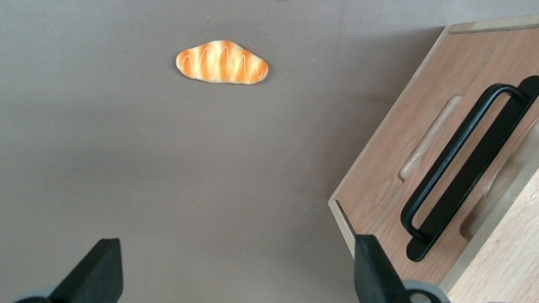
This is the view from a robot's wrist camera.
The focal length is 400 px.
Work out how far left or right the top drawer near (x=477, y=61) is from the claw. I need it in cm. Number only. Use signs: + is left.

-26.6

In the gripper frame, what's the up/down move from the current aim to the top drawer near (x=477, y=61) in cm? Number only. Positive means up.

4.3

